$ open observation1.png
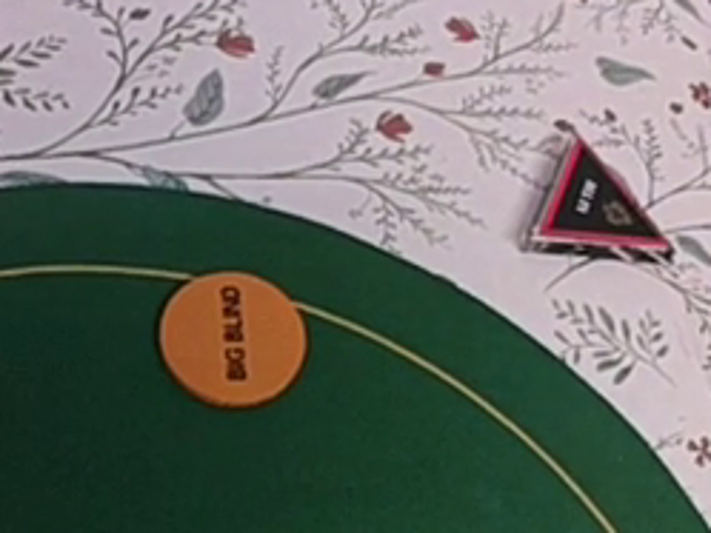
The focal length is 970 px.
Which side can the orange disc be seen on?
Left.

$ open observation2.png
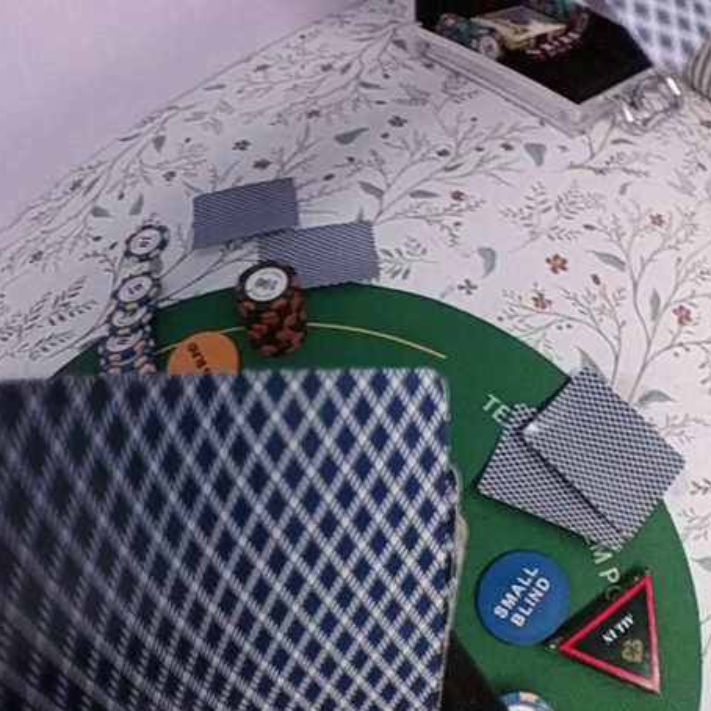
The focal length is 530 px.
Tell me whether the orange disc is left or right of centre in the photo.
Left.

